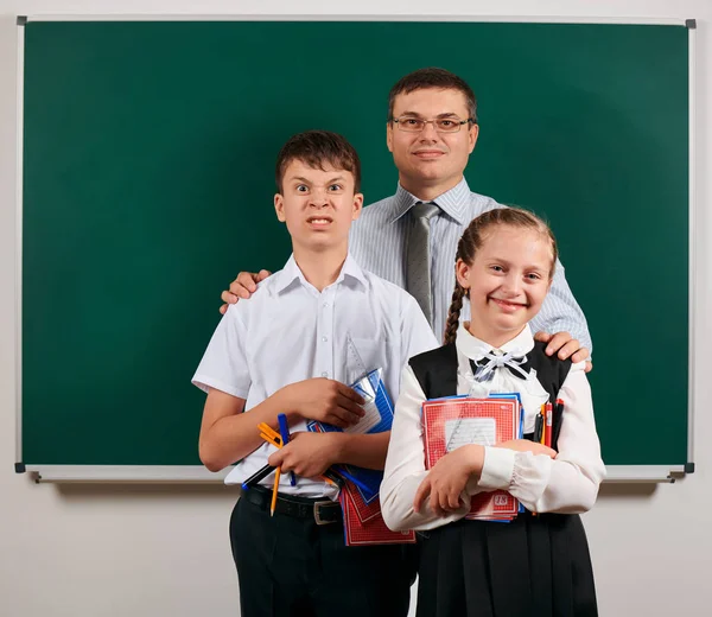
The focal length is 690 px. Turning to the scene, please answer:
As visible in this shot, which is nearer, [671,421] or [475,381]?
[475,381]

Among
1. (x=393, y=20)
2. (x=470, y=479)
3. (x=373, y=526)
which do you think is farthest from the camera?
(x=393, y=20)

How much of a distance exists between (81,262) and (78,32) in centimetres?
67

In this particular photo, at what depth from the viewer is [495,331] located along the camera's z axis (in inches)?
50.1

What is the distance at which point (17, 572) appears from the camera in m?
2.11

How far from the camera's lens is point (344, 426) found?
144cm

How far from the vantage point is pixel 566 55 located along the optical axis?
6.64ft

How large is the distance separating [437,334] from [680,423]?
85cm

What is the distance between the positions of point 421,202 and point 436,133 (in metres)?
0.18

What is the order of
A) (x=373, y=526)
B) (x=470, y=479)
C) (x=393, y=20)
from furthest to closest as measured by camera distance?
(x=393, y=20), (x=373, y=526), (x=470, y=479)

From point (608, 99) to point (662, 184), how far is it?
0.30 m

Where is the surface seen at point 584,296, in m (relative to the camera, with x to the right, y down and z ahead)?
(0.67, -0.04, 2.03)

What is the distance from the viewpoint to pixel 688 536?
2.11 meters

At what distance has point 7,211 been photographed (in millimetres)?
2088

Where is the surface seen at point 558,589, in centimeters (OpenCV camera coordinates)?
(35, 48, 118)

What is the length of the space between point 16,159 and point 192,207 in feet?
1.78

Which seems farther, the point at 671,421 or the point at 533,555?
the point at 671,421

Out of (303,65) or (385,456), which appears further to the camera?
(303,65)

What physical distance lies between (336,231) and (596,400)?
1032mm

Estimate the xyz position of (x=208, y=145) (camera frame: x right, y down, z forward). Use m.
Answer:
(-0.43, -0.48, 2.03)

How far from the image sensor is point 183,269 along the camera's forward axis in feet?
6.70

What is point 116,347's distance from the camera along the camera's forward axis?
6.69 feet

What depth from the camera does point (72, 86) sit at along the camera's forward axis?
203cm
